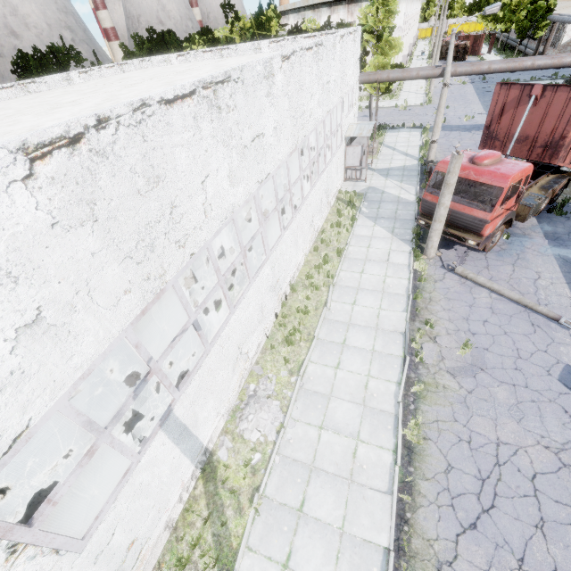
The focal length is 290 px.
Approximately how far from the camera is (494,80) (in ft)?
123

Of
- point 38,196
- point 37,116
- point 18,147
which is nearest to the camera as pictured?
point 18,147

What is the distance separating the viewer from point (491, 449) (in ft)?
23.9

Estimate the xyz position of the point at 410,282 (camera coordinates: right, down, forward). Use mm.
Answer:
(5190, -129, 11820)

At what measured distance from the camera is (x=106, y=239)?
4176 millimetres

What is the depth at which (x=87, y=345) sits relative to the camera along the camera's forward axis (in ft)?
13.6

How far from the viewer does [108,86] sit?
48.8ft

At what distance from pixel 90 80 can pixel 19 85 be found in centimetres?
493

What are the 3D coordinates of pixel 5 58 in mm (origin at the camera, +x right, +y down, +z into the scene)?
(-67598, -54877, 69000)

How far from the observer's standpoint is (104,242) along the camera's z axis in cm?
416

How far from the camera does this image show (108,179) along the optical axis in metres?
4.06

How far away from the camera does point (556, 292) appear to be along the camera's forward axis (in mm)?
10734

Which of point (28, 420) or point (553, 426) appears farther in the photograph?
point (553, 426)

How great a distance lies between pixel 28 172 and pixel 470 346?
1112 centimetres

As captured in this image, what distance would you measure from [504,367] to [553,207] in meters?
10.7

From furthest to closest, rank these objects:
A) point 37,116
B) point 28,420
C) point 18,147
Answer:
point 37,116 > point 28,420 > point 18,147

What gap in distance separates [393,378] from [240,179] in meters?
7.45

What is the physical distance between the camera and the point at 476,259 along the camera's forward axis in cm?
1259

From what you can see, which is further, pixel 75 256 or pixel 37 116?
pixel 37 116

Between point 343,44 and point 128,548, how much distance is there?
2070 centimetres

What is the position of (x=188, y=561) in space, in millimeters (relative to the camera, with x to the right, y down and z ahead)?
(-2140, 6105, 6312)

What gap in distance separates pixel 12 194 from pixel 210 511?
751cm
